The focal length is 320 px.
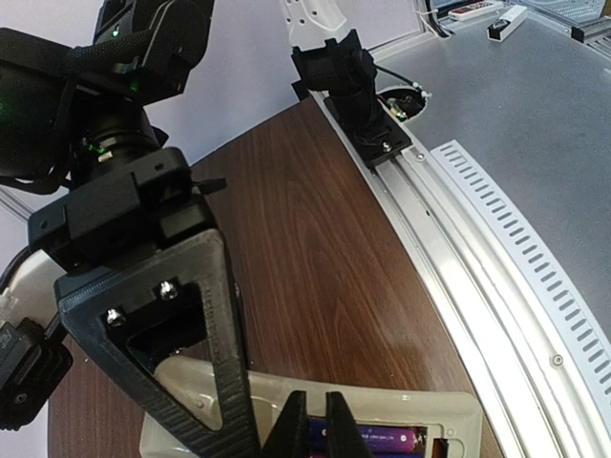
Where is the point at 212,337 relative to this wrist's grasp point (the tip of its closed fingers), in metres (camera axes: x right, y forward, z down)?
(-0.033, 0.001, -0.022)

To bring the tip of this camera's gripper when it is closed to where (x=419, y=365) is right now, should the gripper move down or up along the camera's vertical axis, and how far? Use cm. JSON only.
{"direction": "down", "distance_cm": 5.9}

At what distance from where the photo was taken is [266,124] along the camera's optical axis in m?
0.57

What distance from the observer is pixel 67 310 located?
83mm

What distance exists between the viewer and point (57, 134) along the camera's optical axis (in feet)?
0.37

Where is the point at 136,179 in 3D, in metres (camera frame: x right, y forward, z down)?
(-0.057, 0.091, -0.019)

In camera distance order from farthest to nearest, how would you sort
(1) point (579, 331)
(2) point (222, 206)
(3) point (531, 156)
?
(2) point (222, 206), (3) point (531, 156), (1) point (579, 331)

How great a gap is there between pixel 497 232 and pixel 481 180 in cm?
7.0

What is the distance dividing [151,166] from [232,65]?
1.729ft

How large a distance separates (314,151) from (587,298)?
0.40m

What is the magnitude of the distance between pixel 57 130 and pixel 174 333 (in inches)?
4.29

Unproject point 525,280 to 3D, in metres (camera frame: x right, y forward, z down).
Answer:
(0.196, 0.252, 0.039)

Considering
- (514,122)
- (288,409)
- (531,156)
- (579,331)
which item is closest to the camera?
(288,409)

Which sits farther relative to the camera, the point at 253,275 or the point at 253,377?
the point at 253,275

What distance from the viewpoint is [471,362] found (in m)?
0.24

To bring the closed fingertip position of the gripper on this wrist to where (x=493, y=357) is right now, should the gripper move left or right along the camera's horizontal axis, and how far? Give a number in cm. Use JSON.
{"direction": "right", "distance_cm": 15.2}

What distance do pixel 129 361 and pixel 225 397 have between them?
0.109 ft

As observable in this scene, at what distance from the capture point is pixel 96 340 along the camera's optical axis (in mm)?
84

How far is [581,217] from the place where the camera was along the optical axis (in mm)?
251

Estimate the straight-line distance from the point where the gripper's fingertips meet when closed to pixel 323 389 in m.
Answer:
0.01

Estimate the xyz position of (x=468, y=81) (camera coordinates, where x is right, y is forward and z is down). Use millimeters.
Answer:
(239, 418, -242)

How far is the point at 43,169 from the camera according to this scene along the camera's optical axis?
11.6 cm

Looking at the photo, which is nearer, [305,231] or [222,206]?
[305,231]

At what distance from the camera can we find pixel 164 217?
10.1cm

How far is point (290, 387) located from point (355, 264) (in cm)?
24.2

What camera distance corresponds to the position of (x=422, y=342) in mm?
268

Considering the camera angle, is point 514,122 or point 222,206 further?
point 222,206
